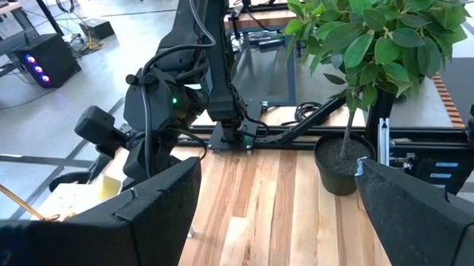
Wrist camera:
If I wanted my jaws lined up with the potted plant, how far would I slide sideways (centimetres)? From here, 13.3 cm right.
how far forward along the gripper's axis is the potted plant relative to the finger tips
In centimetres, please. Approximately 22.1 cm.
Which one, up or down in the camera frame, makes the tool point straight at the potted plant? Up.
